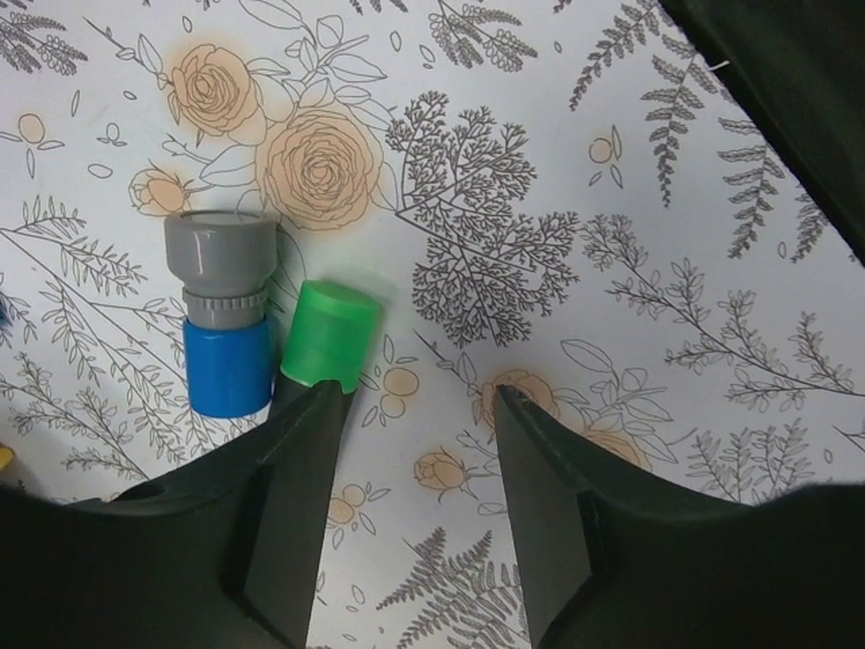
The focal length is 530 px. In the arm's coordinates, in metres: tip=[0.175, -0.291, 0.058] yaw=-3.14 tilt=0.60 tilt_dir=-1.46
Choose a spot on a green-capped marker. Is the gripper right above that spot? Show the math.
Green-capped marker: at (329, 338)
Where the gripper would land: (426, 349)
Gap right in the picture ≈ -0.031 m
Gap up in the picture ≈ 0.008 m
Picture right, in the arm's axes = (cos(yaw), sin(yaw)) = (cos(-3.14), sin(-3.14)) = (-1.000, -0.002)
Picture up, in the arm's axes = (-sin(yaw), cos(yaw)) = (0.002, -1.000)
Move = gap right * picture right + gap up * picture up = -0.031 * (-1.000, -0.002) + 0.008 * (0.002, -1.000) = (0.031, -0.008) m
Goal = tip + move = (0.175, -0.291) + (0.031, -0.008) = (0.206, -0.299) m
Length of the move = sqrt(0.031^2 + (-0.008)^2) = 0.032 m
Lined up (within 0.02 m)? 0.032 >= 0.02, so no
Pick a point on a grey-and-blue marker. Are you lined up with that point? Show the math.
Grey-and-blue marker: at (223, 318)
Where the gripper would land: (426, 349)
Gap right in the picture ≈ -0.061 m
Gap up in the picture ≈ 0.017 m
Picture right, in the arm's axes = (cos(yaw), sin(yaw)) = (cos(-3.14), sin(-3.14)) = (-1.000, -0.002)
Picture up, in the arm's axes = (-sin(yaw), cos(yaw)) = (0.002, -1.000)
Move = gap right * picture right + gap up * picture up = -0.061 * (-1.000, -0.002) + 0.017 * (0.002, -1.000) = (0.061, -0.017) m
Goal = tip + move = (0.175, -0.291) + (0.061, -0.017) = (0.236, -0.308) m
Length of the move = sqrt(0.061^2 + (-0.017)^2) = 0.063 m
Lined up (within 0.02 m)? 0.063 >= 0.02, so no
